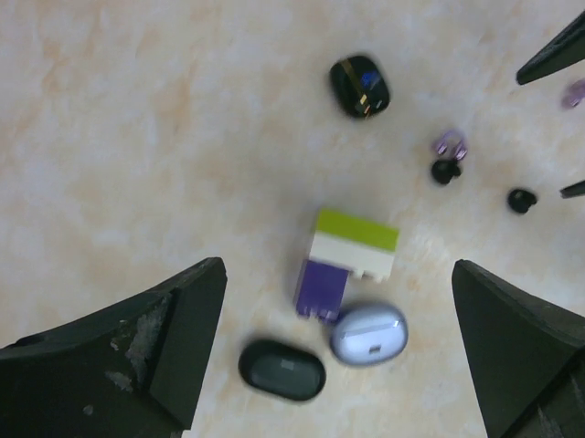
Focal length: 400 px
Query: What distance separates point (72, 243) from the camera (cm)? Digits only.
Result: 31.1
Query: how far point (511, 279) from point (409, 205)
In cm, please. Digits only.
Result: 11.6
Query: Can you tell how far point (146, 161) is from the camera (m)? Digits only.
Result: 0.321
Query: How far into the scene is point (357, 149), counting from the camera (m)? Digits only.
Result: 0.335
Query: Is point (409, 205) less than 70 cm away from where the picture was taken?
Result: Yes.
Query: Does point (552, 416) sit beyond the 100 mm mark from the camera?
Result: No.
